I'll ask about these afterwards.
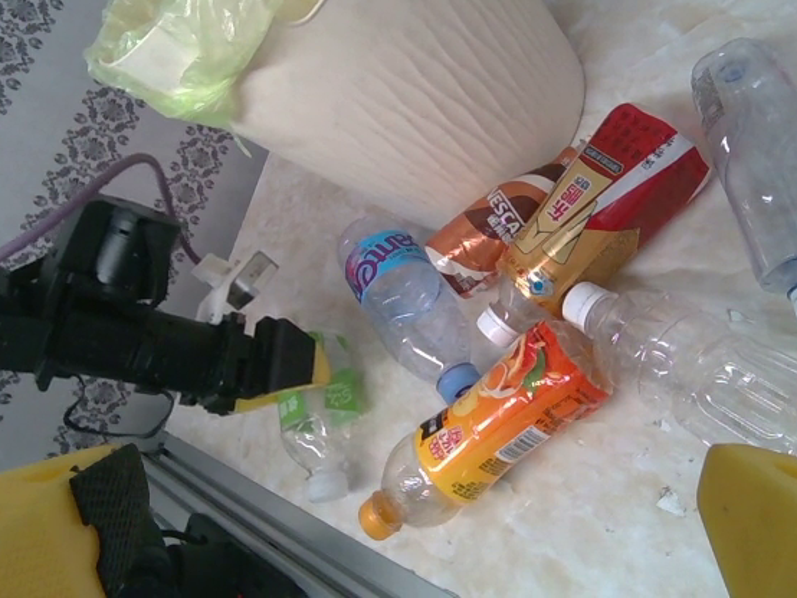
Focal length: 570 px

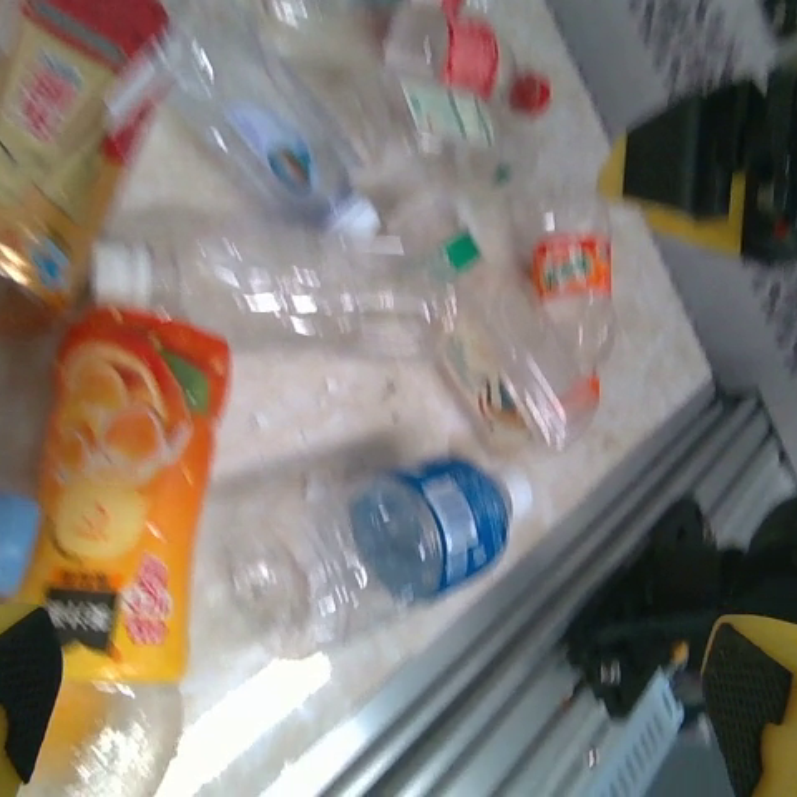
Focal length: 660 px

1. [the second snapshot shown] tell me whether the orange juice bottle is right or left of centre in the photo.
left
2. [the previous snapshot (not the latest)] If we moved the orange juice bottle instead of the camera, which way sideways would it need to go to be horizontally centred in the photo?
left
